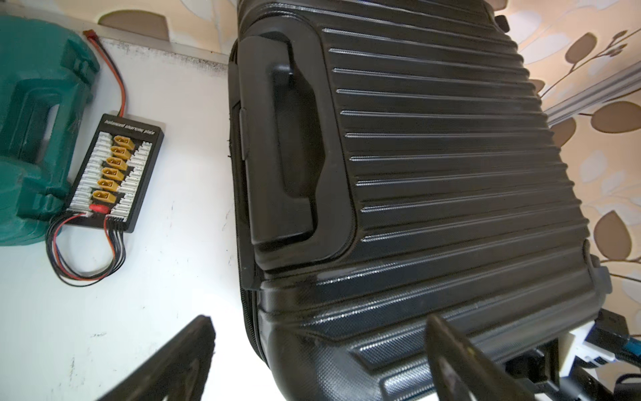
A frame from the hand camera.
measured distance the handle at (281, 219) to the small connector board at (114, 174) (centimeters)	26.6
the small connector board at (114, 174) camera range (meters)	0.279
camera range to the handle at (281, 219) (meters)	0.152
